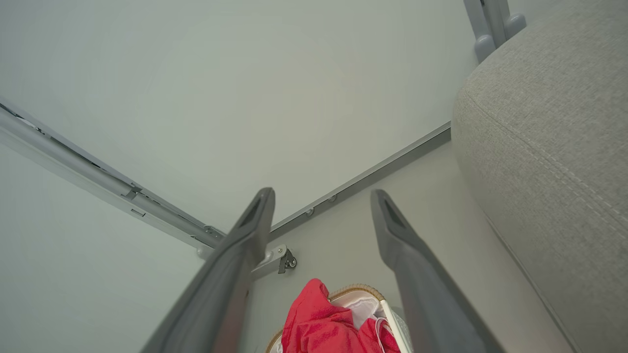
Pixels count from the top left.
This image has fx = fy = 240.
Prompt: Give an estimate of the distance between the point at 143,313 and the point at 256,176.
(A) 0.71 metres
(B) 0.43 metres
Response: B

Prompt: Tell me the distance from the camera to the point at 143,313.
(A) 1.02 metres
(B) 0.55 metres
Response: B

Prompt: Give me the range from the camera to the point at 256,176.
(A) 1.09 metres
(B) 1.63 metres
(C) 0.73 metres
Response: C

